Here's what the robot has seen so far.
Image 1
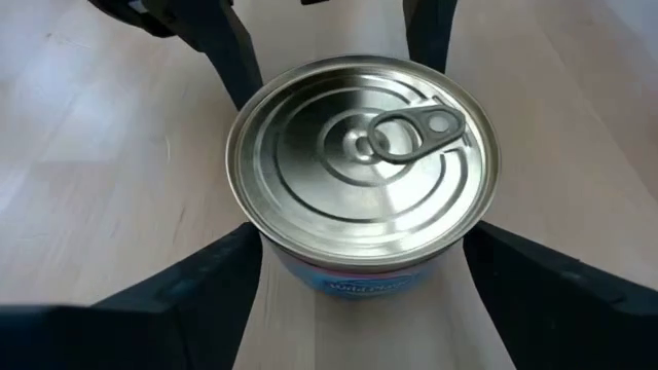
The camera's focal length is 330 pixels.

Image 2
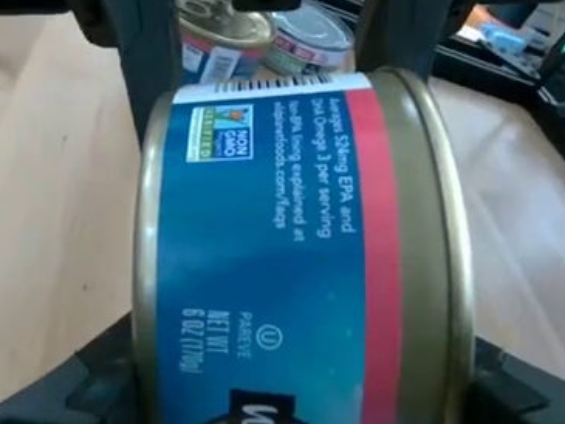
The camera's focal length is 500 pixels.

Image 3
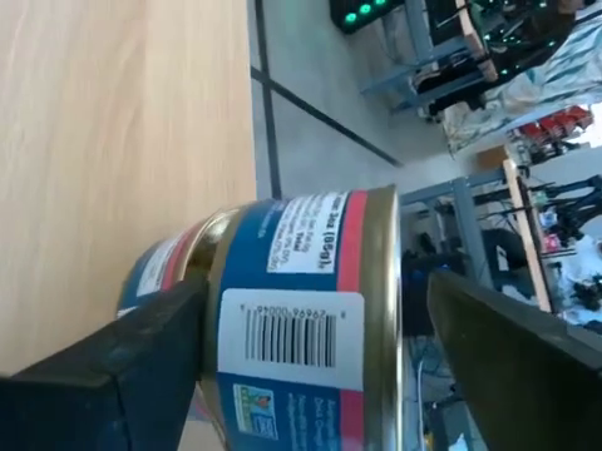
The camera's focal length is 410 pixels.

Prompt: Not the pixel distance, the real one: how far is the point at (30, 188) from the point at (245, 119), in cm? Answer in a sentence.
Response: Measured point to point, the point at (30, 188) and the point at (245, 119) are 13.6 centimetres apart.

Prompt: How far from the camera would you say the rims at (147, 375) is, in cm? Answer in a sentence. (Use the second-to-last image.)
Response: Seen from the camera, the rims at (147, 375) lie at a depth of 7.5 centimetres.

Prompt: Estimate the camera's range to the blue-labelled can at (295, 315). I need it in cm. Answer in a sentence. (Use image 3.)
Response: As far as I can tell, the blue-labelled can at (295, 315) is 9.2 centimetres from the camera.

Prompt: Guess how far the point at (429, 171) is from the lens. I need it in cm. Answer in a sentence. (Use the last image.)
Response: Relative to the camera, the point at (429, 171) sits at a depth of 384.4 centimetres.

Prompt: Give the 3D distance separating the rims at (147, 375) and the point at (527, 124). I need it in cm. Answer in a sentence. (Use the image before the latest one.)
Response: The estimated distance from the point at (527, 124) to the rims at (147, 375) is 56.5 centimetres.

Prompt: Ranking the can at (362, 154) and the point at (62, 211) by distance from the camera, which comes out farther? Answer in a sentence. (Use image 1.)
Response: Given the can at (362, 154) and the point at (62, 211), the farther one from the lens is the point at (62, 211).

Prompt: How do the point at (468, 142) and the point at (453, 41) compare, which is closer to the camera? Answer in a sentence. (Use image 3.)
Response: Of the point at (468, 142) and the point at (453, 41), the one in front from the camera's view is the point at (453, 41).

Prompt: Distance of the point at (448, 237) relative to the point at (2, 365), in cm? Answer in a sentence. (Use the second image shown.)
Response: The distance separating the point at (2, 365) and the point at (448, 237) is roughly 16.1 centimetres.

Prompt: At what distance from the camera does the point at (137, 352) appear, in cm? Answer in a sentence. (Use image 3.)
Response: The estimated depth of the point at (137, 352) from the camera is 6.5 centimetres.

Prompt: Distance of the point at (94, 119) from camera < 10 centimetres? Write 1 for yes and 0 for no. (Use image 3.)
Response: 0

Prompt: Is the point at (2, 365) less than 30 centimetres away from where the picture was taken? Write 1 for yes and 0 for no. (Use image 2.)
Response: 1

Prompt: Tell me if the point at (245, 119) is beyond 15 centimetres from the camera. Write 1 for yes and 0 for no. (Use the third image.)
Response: 1

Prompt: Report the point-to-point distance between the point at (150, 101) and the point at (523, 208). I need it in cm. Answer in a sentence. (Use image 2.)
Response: The point at (523, 208) lies at a distance from the point at (150, 101) of about 37.2 centimetres.

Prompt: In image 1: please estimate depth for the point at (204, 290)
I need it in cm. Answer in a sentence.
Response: From the lens, the point at (204, 290) is about 6.9 centimetres away.

